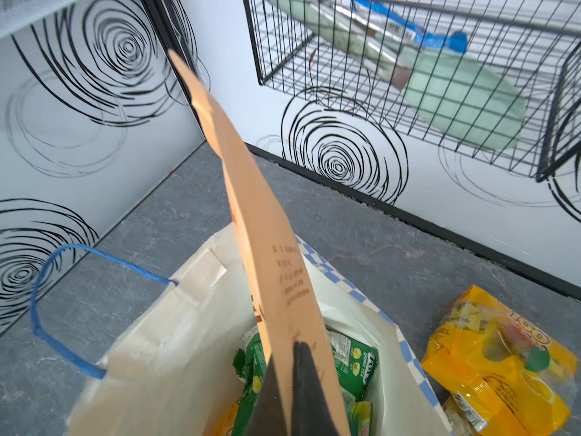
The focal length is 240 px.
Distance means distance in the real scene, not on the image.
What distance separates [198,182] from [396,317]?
1.732 ft

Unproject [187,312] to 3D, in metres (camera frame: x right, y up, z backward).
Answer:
(-0.099, -0.085, -0.236)

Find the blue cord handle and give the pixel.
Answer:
(35, 313)

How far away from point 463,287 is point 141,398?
48.9 centimetres

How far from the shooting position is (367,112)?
45.0 centimetres

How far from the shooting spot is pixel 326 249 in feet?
1.62

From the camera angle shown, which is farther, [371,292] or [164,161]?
[164,161]

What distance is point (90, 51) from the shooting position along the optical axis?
47.4 centimetres

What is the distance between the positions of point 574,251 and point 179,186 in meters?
0.79

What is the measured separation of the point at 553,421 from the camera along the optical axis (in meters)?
0.26

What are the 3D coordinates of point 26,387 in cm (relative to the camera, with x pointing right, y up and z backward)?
(-45.8, -27.5, -42.2)

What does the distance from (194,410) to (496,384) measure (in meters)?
0.38

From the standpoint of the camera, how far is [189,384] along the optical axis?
0.925ft

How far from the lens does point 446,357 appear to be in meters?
0.33

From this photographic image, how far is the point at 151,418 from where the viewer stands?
0.23 metres

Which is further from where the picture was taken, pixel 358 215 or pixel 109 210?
pixel 109 210

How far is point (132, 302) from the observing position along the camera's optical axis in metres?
0.48

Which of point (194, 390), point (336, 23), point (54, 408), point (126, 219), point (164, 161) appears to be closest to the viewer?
point (336, 23)
